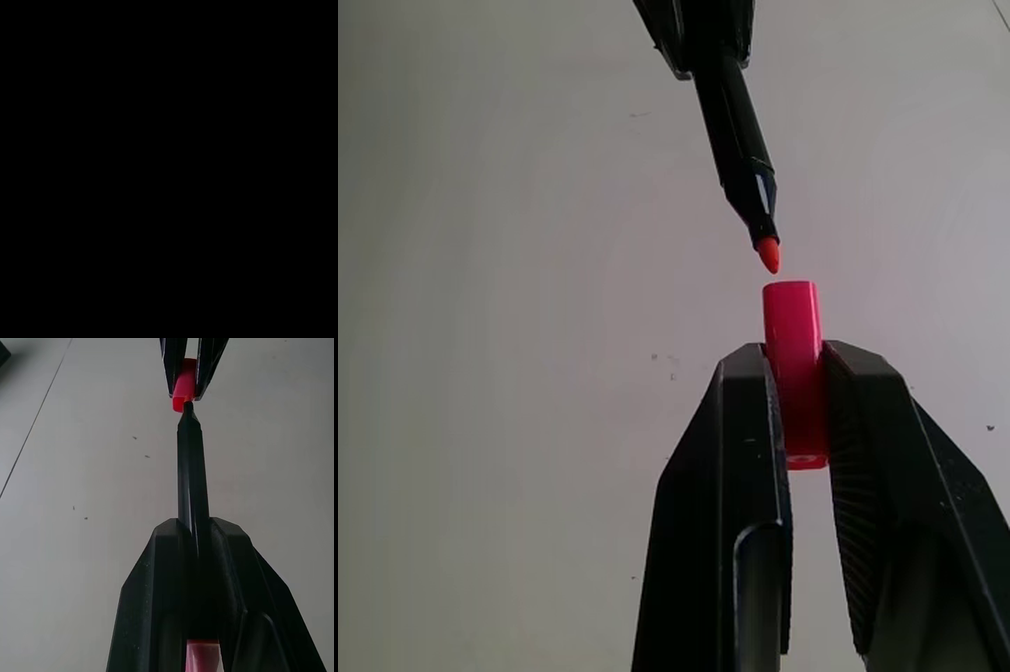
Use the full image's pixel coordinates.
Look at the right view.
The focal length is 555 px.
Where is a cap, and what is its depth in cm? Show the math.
Position in the image: (791, 336)
Opposite edges: (789, 282), (804, 469)
Span in the image = √((804 - 789)² + (469 - 282)²) = 188 px
Real span ≈ 3.3 cm
Depth = focal length × real span / span in the image = 555 × 3.3 / 188 = 9.7 cm
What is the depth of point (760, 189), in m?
0.12
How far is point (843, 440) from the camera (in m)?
0.08
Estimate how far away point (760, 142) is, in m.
0.13
